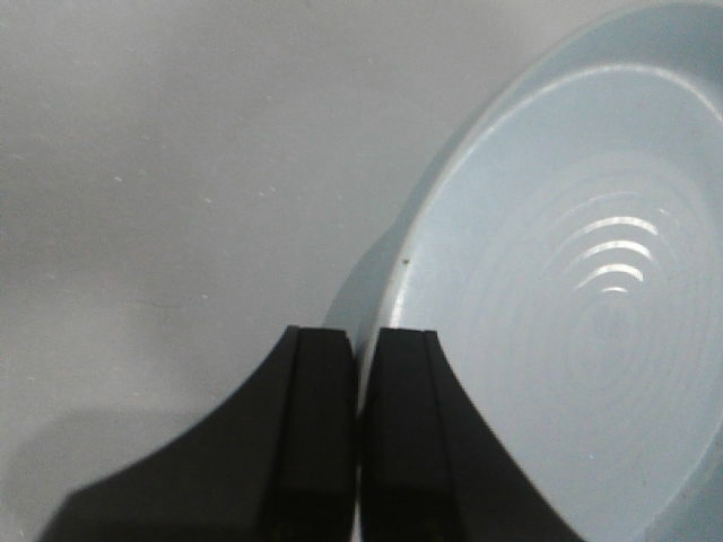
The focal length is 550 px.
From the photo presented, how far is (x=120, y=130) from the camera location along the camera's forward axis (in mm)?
146

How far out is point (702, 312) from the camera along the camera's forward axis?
187mm

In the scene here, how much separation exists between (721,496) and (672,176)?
11.3cm

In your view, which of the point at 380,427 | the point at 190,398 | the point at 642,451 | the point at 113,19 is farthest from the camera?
the point at 642,451

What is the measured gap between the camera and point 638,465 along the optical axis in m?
0.184

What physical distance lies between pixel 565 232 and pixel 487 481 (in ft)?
0.328

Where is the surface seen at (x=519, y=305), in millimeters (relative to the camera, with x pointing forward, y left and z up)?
(154, -44, -17)

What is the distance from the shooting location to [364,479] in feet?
0.267

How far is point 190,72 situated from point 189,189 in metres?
0.032

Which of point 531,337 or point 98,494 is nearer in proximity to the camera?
point 98,494

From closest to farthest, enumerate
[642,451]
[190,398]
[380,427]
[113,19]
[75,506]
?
1. [75,506]
2. [380,427]
3. [113,19]
4. [190,398]
5. [642,451]

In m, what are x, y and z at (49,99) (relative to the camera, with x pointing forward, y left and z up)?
(0.138, 0.077, 0.036)

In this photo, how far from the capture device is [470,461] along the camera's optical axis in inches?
3.02

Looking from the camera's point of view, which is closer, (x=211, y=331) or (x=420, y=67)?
(x=211, y=331)

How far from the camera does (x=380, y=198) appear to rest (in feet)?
0.607

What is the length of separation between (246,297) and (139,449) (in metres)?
0.052

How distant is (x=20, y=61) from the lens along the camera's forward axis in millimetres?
134

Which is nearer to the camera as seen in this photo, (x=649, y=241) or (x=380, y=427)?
(x=380, y=427)

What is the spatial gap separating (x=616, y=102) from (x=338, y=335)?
10.4 cm

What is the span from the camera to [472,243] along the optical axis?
0.473 ft

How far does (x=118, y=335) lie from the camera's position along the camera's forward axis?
0.497ft

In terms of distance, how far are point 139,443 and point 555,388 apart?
4.75 inches

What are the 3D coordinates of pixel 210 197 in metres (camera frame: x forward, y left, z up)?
(0.159, 0.043, 0.014)
